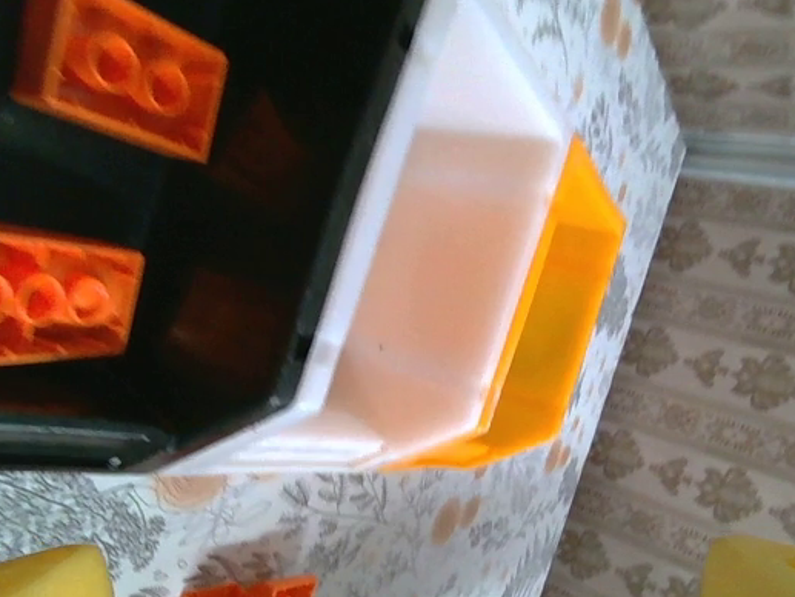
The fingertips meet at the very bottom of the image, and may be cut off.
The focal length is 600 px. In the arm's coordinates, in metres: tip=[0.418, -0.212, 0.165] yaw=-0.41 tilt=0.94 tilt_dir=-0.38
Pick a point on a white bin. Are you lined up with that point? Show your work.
White bin: pixel (435, 271)
Where the gripper would land if lowered straight down: (28, 367)
Offset right in the picture ≈ 0.166 m
Offset up in the picture ≈ -0.012 m (as if seen from straight overhead; perspective puts the point's pixel above the landing spot)
Picture right, in the arm's axes = (cos(yaw), sin(yaw)) = (cos(-0.41), sin(-0.41)) = (0.917, -0.399)
Picture up, in the arm's axes = (-sin(yaw), cos(yaw)) = (0.399, 0.917)
Move = offset right * picture right + offset up * picture up = 0.166 * (0.917, -0.399) + (-0.012) * (0.399, 0.917) = (0.147, -0.077) m
Target = tip + move = (0.418, -0.212) + (0.147, -0.077) = (0.565, -0.289) m
Length of the move = sqrt(0.147^2 + (-0.077)^2) = 0.166 m
Lined up (within 0.02 m)? 0.166 >= 0.02, so no
